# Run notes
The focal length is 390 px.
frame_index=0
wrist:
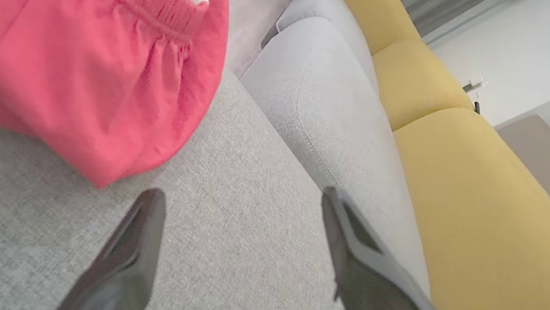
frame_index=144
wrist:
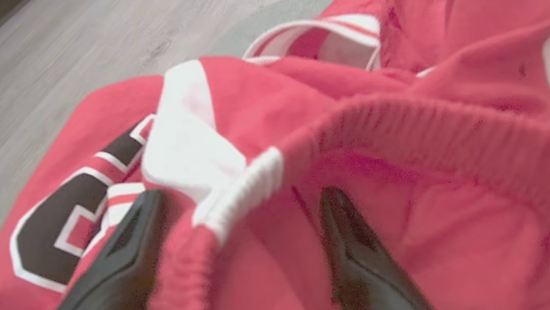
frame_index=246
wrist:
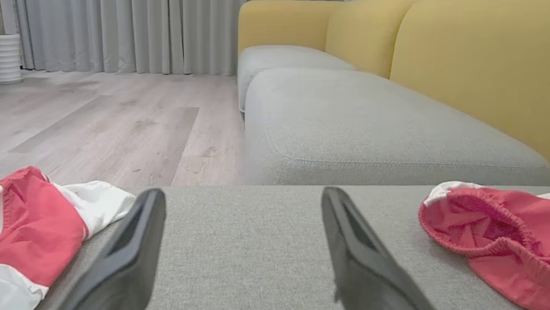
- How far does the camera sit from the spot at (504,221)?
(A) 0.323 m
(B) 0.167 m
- A
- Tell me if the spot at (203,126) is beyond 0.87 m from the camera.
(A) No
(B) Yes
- B
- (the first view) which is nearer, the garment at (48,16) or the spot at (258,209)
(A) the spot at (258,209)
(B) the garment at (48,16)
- B
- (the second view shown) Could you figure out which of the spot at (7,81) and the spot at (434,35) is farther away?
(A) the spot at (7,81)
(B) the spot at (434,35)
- A
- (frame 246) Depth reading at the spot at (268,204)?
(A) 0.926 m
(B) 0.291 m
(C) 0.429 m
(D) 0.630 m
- C
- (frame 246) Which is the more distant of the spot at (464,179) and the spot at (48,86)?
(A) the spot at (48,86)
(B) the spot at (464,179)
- A
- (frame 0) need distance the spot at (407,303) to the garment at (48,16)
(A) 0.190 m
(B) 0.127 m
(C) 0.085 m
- B
